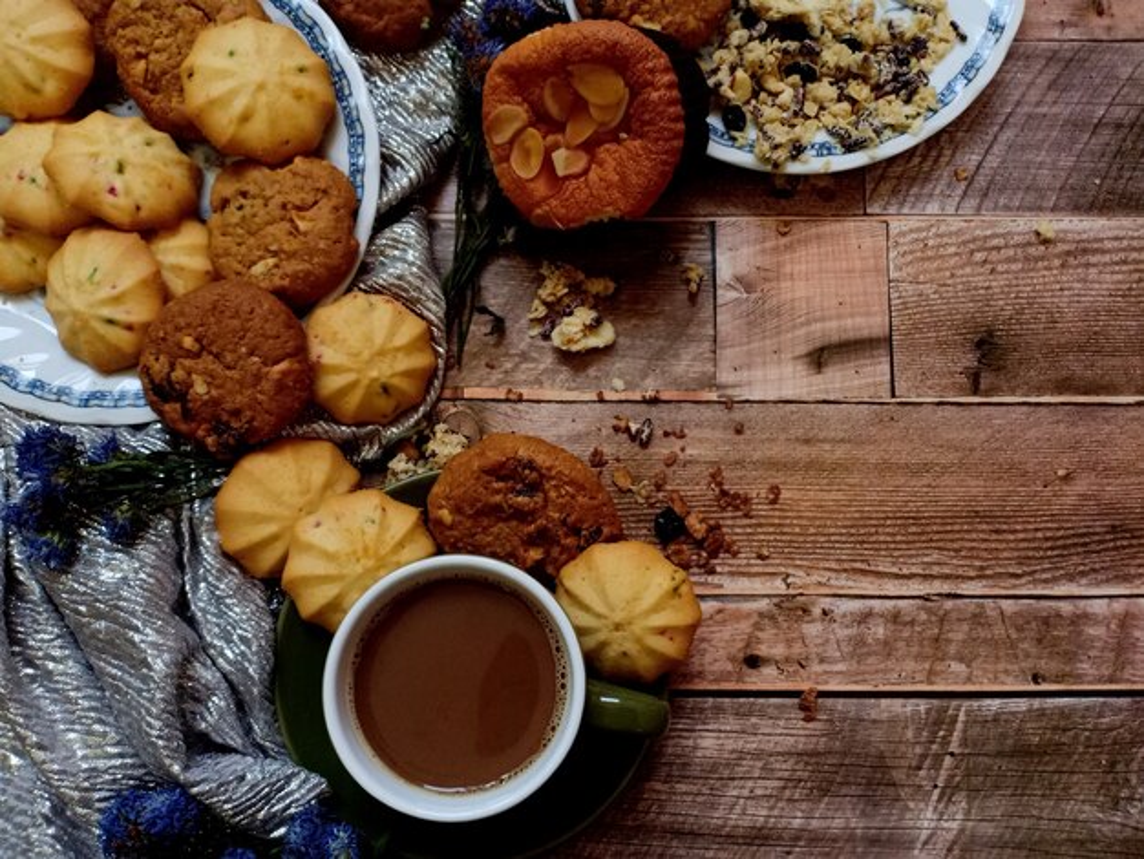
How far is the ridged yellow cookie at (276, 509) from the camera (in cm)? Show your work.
Edges: (332, 443), (231, 558)
Physical size: about 5.3 cm
Apparent size = sqrt((332 - 231)^2 + (558 - 443)^2) = 153 px
Focal length: about 1090 px
Distance from the camera = focal length * physical size / apparent size = 1090 * 5.3 / 153 = 37.8 cm
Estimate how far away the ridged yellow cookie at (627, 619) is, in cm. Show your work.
Edges: (557, 600), (698, 600)
Physical size: about 4.6 cm
Apparent size = 698 - 557 = 141 px
Distance from the camera = focal length * physical size / apparent size = 1090 * 4.6 / 141 = 35.6 cm
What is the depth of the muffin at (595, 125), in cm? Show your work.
Edges: (578, 20), (578, 227)
Physical size: about 7.2 cm
Apparent size = 227 - 20 = 207 px
Distance from the camera = focal length * physical size / apparent size = 1090 * 7.2 / 207 = 37.9 cm
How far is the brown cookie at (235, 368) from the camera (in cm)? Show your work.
Edges: (225, 280), (225, 456)
Physical size: about 5.9 cm
Apparent size = 456 - 280 = 176 px
Distance from the camera = focal length * physical size / apparent size = 1090 * 5.9 / 176 = 36.5 cm
